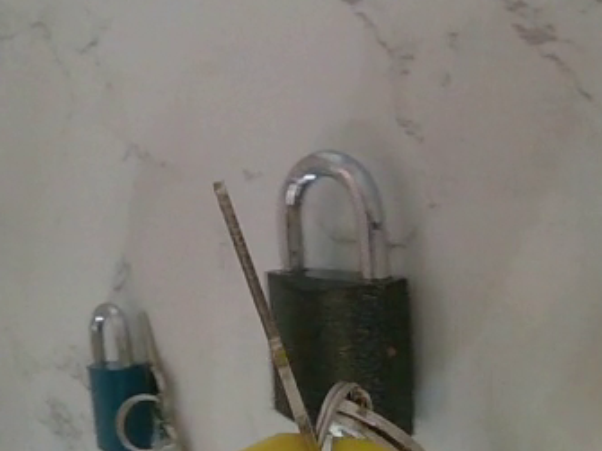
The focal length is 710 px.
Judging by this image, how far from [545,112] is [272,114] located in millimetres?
65

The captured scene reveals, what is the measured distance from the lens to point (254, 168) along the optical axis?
158 mm

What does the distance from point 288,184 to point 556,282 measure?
5.5 centimetres

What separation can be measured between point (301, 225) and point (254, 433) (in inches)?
2.23

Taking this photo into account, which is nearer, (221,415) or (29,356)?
(221,415)

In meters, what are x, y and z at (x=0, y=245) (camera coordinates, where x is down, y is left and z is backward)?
(0.008, 0.125, -0.296)

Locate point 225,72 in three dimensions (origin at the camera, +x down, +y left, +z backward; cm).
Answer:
(-3.5, 1.7, -16.3)

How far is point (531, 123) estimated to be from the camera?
0.344 feet

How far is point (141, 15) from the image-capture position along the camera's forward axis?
19.1 cm

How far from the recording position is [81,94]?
0.224 metres

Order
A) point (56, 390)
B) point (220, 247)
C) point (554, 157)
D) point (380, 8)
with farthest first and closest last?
point (56, 390)
point (220, 247)
point (380, 8)
point (554, 157)

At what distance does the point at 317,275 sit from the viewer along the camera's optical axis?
5.20 inches

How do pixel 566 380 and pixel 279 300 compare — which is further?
pixel 279 300

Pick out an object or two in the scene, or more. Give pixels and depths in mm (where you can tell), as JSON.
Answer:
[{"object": "steel shackle", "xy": [371, 229], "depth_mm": 123}, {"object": "thin silver key", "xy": [266, 317]}, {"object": "wire key ring", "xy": [369, 419]}, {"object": "smaller blue padlock", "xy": [121, 389], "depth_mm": 199}]

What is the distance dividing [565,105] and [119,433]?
150mm

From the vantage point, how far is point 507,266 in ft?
0.362

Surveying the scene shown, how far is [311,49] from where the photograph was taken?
140mm

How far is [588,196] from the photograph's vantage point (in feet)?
0.325
